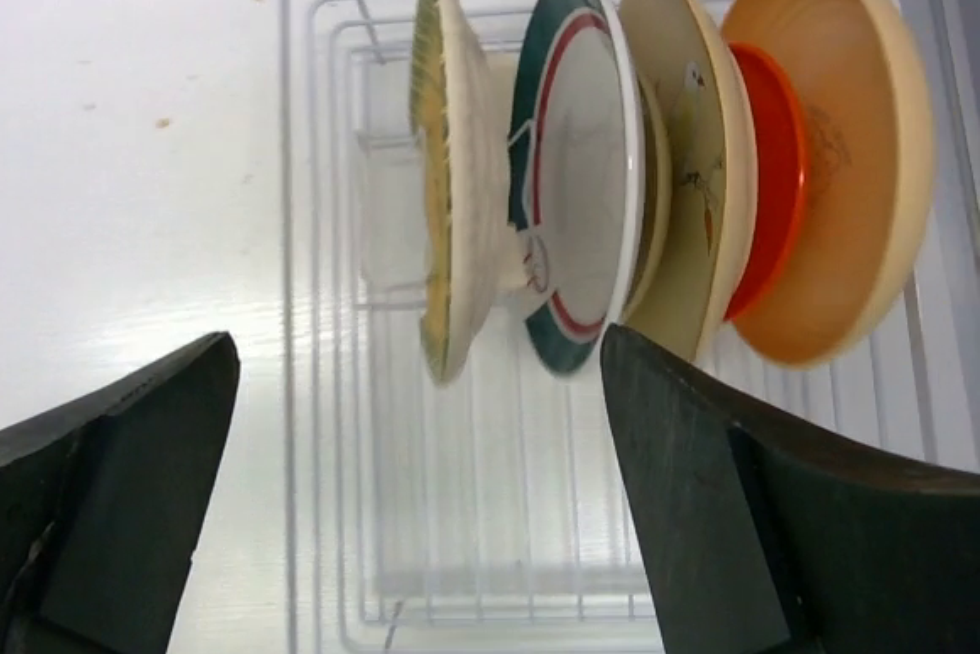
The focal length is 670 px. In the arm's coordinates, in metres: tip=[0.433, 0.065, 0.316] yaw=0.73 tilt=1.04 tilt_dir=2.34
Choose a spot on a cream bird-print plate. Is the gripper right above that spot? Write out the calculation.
Cream bird-print plate: pixel (693, 166)
Where the gripper would land: (446, 351)
Gap right in the picture ≈ 0.111 m
Gap up in the picture ≈ 0.083 m
Picture right, in the arm's axes = (cos(yaw), sin(yaw)) = (cos(0.73), sin(0.73)) = (0.745, 0.667)
Picture up, in the arm's axes = (-sin(yaw), cos(yaw)) = (-0.667, 0.745)
Move = gap right × picture right + gap up × picture up = 0.111 × (0.745, 0.667) + 0.083 × (-0.667, 0.745) = (0.027, 0.136) m
Goal = tip + move = (0.433, 0.065) + (0.027, 0.136) = (0.460, 0.201) m
Distance to move = √(0.027² + 0.136²) = 0.139 m
Lined up (within 0.02 m)? 0.139 ≥ 0.02, so no
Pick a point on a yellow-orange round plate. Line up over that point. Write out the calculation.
Yellow-orange round plate: pixel (845, 132)
Where the gripper would land: (446, 351)
Gap right in the picture ≈ 0.163 m
Gap up in the picture ≈ 0.086 m
Picture right, in the arm's axes = (cos(yaw), sin(yaw)) = (cos(0.73), sin(0.73)) = (0.745, 0.667)
Picture up, in the arm's axes = (-sin(yaw), cos(yaw)) = (-0.667, 0.745)
Move = gap right × picture right + gap up × picture up = 0.163 × (0.745, 0.667) + 0.086 × (-0.667, 0.745) = (0.064, 0.173) m
Goal = tip + move = (0.433, 0.065) + (0.064, 0.173) = (0.497, 0.238) m
Distance to move = √(0.064² + 0.173²) = 0.184 m
Lined up already (within 0.02 m)? 0.184 ≥ 0.02, so no
